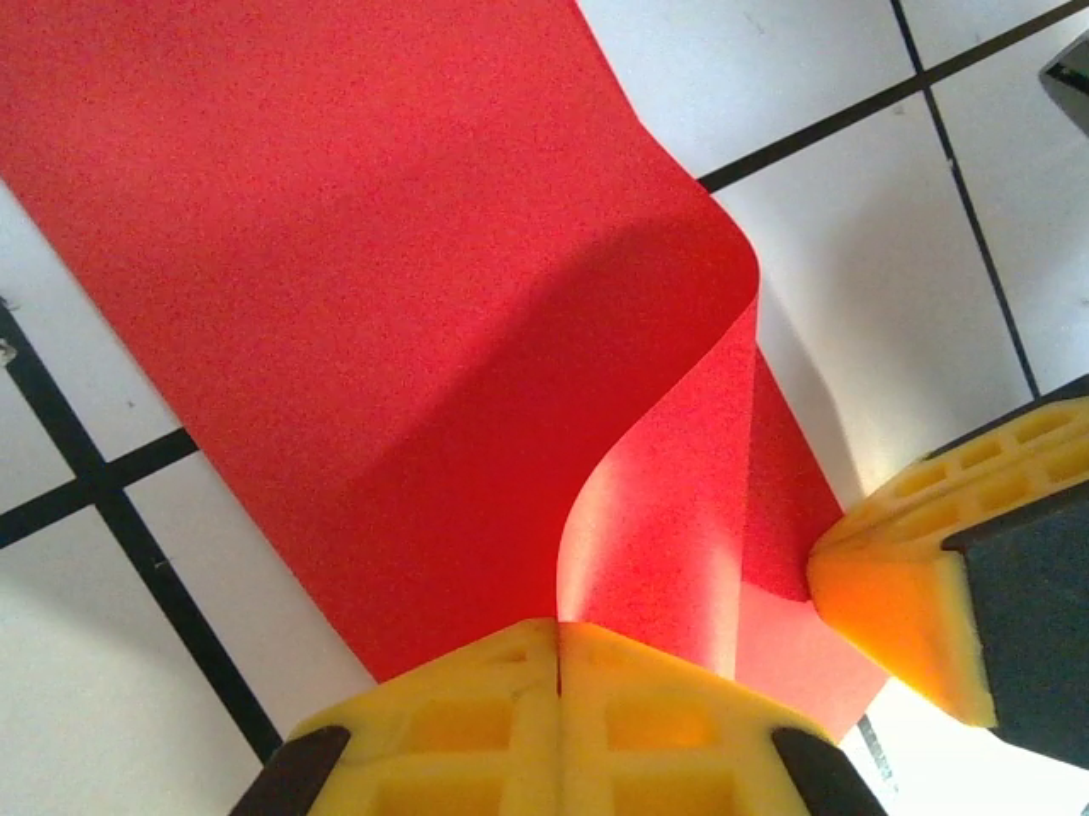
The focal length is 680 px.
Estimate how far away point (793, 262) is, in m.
0.147
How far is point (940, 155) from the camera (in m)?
0.172
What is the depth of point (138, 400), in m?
0.093
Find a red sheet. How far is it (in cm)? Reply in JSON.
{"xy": [387, 237], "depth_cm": 10.9}
